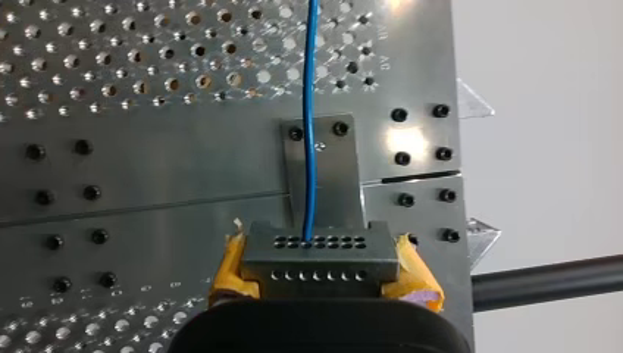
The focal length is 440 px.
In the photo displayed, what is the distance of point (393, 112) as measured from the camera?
1.007 ft

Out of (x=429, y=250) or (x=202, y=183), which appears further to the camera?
(x=429, y=250)

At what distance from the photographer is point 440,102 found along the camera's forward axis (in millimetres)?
309

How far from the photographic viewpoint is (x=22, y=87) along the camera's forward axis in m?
0.283

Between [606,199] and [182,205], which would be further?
[606,199]

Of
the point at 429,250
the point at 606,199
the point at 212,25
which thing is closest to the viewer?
the point at 212,25

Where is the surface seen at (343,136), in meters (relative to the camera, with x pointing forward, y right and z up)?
(0.302, 0.020, 0.036)

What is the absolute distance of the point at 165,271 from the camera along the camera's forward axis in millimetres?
307

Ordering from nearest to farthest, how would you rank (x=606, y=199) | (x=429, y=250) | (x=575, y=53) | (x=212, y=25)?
(x=212, y=25), (x=429, y=250), (x=575, y=53), (x=606, y=199)

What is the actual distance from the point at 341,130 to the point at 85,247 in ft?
0.624

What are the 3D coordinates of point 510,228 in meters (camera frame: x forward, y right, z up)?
(0.368, 0.163, -0.033)

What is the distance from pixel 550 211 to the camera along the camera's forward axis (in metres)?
0.367

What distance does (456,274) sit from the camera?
0.326 metres

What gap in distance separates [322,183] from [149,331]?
16.0cm

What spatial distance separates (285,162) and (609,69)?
0.873 feet

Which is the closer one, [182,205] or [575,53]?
[182,205]

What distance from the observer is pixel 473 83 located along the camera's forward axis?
34.1 cm

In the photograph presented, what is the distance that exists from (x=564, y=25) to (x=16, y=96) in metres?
0.391

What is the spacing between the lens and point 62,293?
0.992 ft

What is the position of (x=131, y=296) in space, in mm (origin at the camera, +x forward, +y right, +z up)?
(307, -126, -74)

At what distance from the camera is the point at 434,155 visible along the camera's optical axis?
314 millimetres

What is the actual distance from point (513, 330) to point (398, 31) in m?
0.257

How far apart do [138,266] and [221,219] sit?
0.065m
